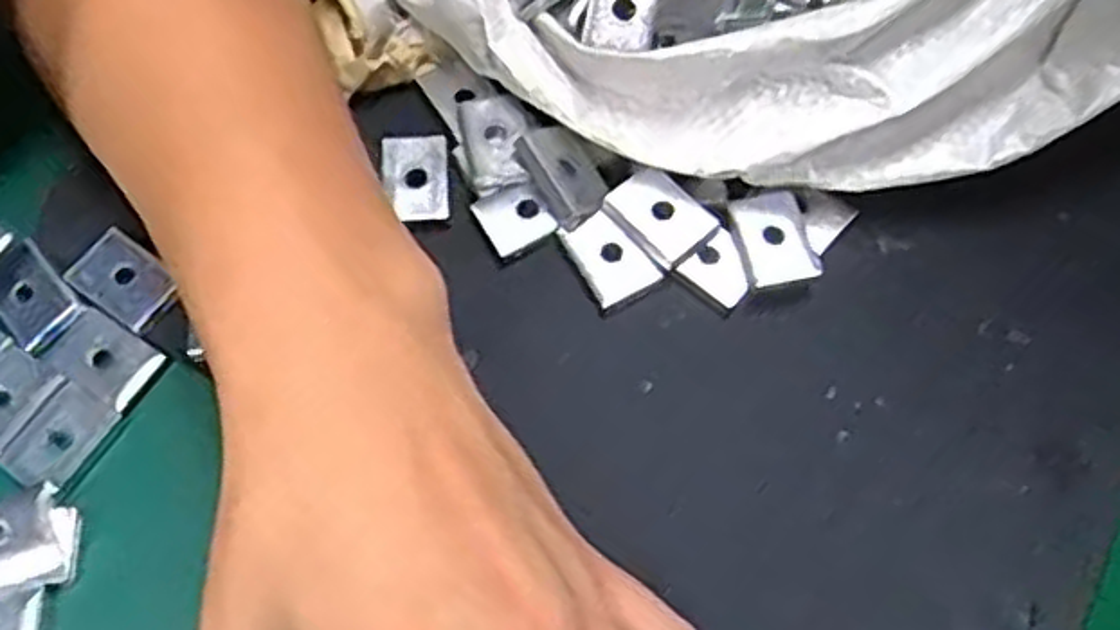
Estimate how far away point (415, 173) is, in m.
0.299
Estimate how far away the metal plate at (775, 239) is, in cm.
29.3
